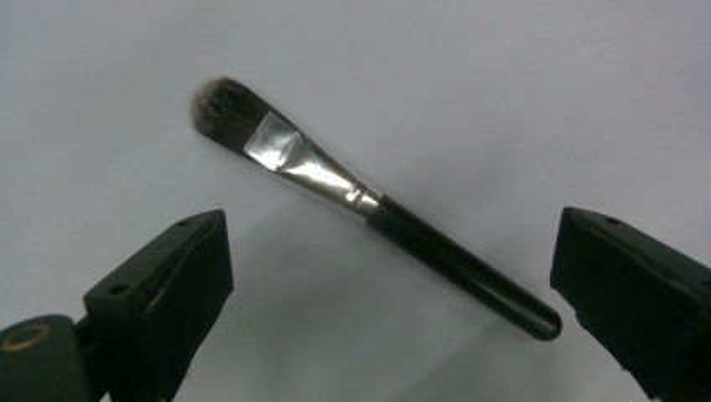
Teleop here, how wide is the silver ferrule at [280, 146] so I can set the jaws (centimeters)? 1.3 centimeters
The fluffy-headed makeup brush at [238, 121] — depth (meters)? 0.116 meters
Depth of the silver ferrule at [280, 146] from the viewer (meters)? 0.119 meters
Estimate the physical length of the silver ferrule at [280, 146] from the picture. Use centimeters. 4.5 centimeters
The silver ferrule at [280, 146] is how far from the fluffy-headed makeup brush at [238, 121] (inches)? 0.6 inches
